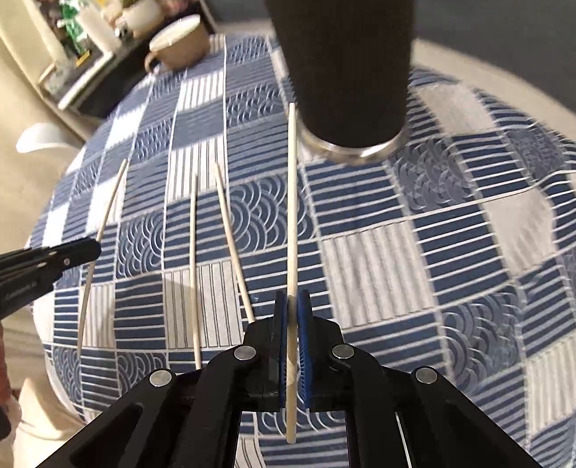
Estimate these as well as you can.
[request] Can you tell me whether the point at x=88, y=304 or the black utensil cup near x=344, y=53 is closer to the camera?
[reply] Closer: the black utensil cup near x=344, y=53
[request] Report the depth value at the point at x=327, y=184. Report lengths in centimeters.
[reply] It's about 23.4 cm away.
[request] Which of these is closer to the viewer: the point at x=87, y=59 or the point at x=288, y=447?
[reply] The point at x=288, y=447 is closer to the camera.
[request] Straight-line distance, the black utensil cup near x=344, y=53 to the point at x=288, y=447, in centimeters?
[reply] Straight line: 27.5 cm.
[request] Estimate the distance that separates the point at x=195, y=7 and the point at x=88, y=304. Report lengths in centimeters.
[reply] Somewhere around 60.3 cm.
